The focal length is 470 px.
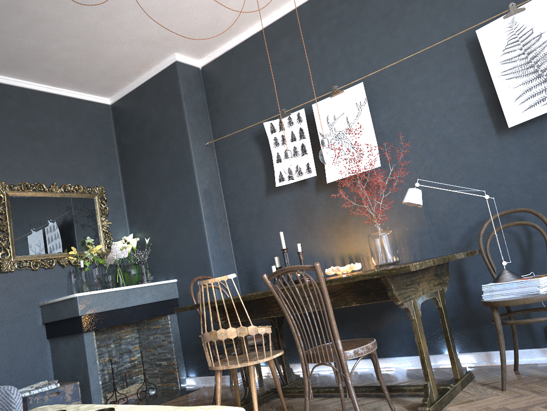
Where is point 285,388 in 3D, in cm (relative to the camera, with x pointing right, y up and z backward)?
(8, -118, -318)

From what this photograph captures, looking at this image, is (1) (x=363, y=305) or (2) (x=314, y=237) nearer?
(1) (x=363, y=305)

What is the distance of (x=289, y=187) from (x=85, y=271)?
1951mm

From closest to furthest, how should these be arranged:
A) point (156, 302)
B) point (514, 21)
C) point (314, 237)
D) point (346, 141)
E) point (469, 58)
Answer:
point (514, 21)
point (469, 58)
point (346, 141)
point (314, 237)
point (156, 302)

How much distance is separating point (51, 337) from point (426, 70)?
360 cm

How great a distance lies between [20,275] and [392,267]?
3.24 metres

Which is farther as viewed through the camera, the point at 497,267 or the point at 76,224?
the point at 76,224

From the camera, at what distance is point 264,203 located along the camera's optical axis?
416 centimetres

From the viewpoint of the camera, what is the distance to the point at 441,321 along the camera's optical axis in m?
2.69

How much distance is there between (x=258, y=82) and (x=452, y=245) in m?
2.17

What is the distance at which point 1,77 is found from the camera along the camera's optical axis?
4201 mm

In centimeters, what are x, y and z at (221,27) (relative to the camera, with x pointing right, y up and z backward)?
(-45, 161, -410)

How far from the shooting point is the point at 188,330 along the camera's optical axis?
4.33 meters

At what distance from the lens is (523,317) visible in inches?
114

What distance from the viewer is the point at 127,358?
447cm

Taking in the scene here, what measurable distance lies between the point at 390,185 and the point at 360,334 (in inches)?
44.8

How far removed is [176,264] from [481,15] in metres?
3.16

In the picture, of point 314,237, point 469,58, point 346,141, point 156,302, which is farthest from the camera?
point 156,302

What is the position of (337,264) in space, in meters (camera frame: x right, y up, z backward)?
(0.50, -0.40, -3.70)

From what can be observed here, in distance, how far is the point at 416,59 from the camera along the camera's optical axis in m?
3.31

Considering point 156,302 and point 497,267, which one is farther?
point 156,302

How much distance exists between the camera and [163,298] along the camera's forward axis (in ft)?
14.0

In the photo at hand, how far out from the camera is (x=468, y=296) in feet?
10.2
